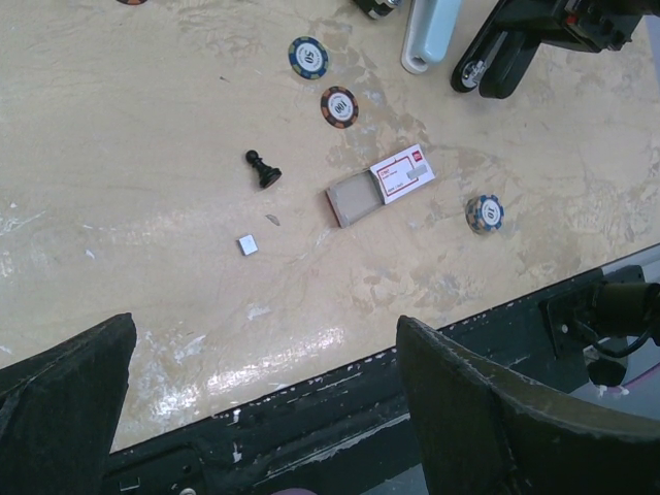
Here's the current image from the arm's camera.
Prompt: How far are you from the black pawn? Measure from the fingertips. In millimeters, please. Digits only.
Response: 237

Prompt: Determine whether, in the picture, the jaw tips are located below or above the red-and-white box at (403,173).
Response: below

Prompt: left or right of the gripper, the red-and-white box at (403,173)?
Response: right

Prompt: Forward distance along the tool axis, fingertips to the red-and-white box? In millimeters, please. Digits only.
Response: 259

